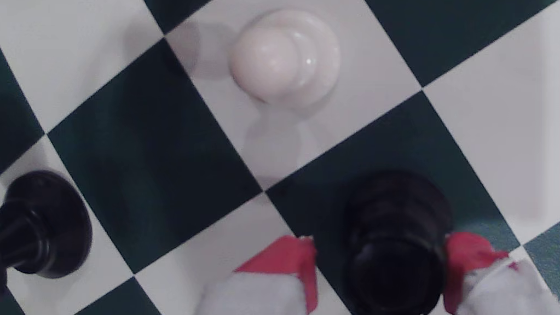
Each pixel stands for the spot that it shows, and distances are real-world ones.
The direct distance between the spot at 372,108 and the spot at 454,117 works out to 0.015 m.
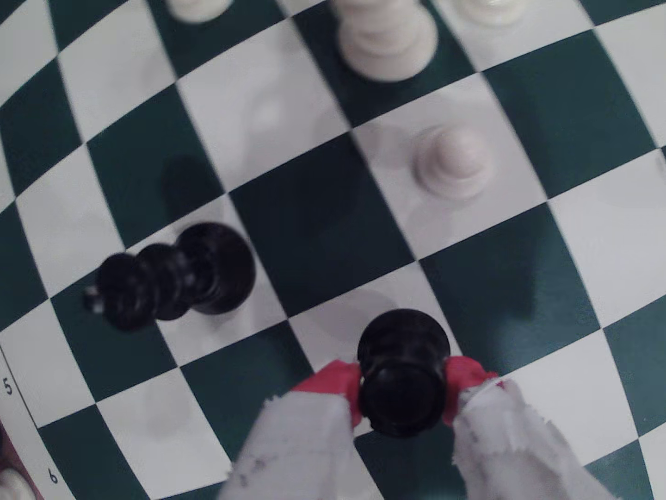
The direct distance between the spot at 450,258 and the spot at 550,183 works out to 0.032 m.
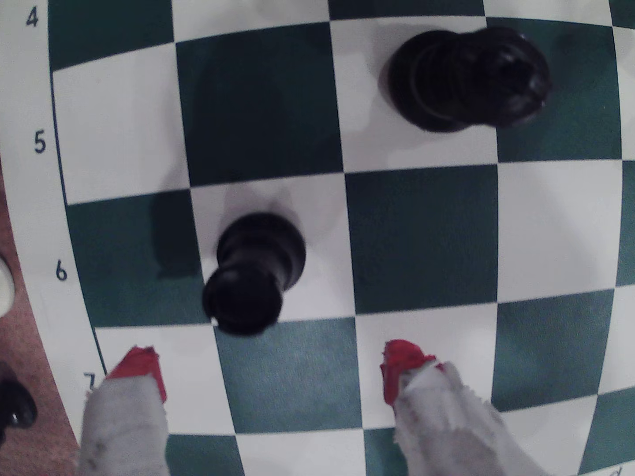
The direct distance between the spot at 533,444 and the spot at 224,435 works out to 0.093 m.
